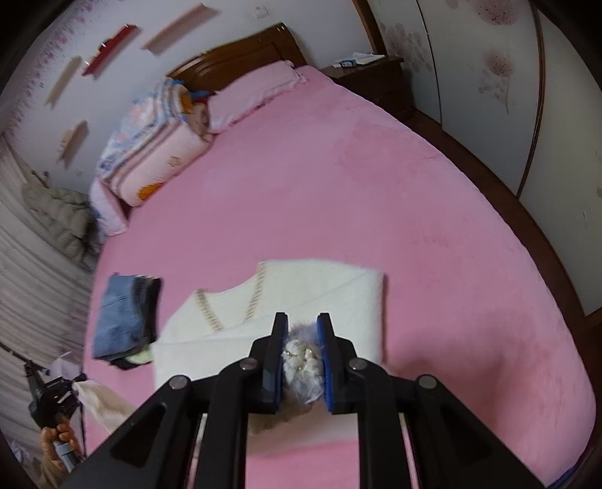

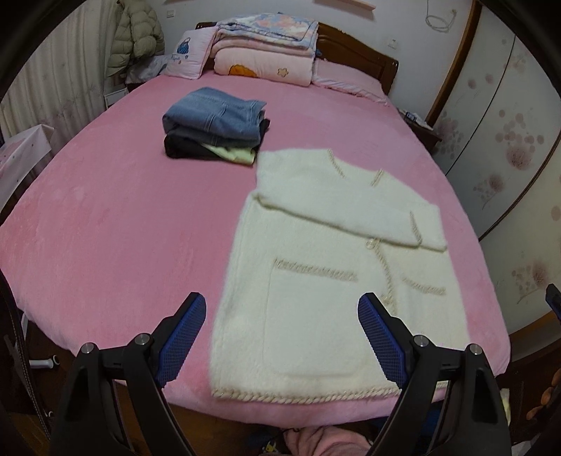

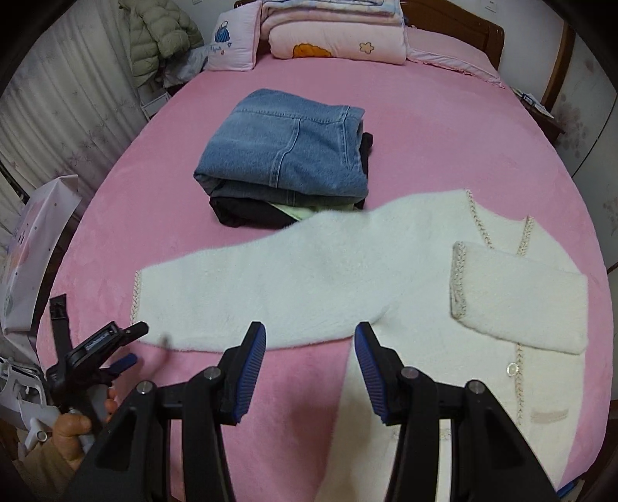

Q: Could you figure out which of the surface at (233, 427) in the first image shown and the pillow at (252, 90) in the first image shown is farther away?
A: The pillow at (252, 90) in the first image shown, by depth.
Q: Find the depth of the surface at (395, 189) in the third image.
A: The camera is 403 mm from the surface at (395, 189) in the third image.
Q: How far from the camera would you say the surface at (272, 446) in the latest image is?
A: The camera is 236 mm from the surface at (272, 446) in the latest image.
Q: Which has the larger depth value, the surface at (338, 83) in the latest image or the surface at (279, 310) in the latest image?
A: Looks like the surface at (338, 83) in the latest image.
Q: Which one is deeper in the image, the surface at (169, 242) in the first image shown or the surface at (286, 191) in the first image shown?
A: The surface at (169, 242) in the first image shown, it's more distant.
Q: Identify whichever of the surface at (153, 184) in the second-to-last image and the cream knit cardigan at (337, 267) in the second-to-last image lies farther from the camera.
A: The farther one is the surface at (153, 184) in the second-to-last image.
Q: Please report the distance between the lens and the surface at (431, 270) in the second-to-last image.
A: 413 mm from the camera.
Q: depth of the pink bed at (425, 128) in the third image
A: 492 mm from the camera.
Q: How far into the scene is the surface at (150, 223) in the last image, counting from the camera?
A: Roughly 421 mm.
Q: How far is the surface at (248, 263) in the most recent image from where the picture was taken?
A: 348 mm.
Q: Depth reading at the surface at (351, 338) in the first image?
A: It's about 313 mm away.
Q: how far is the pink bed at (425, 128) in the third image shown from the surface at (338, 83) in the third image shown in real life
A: Roughly 353 mm.
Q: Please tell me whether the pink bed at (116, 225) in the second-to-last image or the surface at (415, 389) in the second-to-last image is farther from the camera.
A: That would be the pink bed at (116, 225) in the second-to-last image.
